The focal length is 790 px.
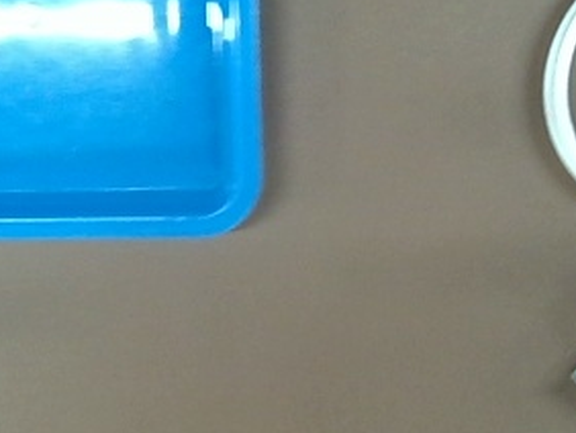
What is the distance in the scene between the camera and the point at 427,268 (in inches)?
19.81

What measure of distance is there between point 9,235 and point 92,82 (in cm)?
10.6

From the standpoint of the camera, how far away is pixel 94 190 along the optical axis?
1.638 feet

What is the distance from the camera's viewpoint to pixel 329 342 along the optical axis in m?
0.515

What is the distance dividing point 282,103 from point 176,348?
174 millimetres

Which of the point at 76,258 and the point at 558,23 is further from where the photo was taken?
the point at 76,258

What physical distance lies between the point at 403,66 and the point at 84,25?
0.634ft

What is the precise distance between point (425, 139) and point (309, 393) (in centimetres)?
18.2

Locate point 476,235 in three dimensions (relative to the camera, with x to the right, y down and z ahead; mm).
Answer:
(119, 12, 498)

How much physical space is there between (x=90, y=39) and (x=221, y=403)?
24.8cm

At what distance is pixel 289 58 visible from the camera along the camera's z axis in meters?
0.481

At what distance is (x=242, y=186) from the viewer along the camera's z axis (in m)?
0.464

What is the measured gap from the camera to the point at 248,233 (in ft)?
1.650

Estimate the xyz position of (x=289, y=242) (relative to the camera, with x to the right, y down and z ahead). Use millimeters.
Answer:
(1, 16, 503)

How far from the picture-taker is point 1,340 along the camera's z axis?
1.718ft

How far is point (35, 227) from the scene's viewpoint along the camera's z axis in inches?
18.81

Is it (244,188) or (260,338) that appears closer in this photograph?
(244,188)

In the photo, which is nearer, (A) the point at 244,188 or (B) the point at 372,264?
(A) the point at 244,188

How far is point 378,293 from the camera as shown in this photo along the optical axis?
19.99 inches

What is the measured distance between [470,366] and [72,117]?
0.300 metres

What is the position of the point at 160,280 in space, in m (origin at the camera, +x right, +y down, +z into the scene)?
(-0.083, 0.042, 0.511)
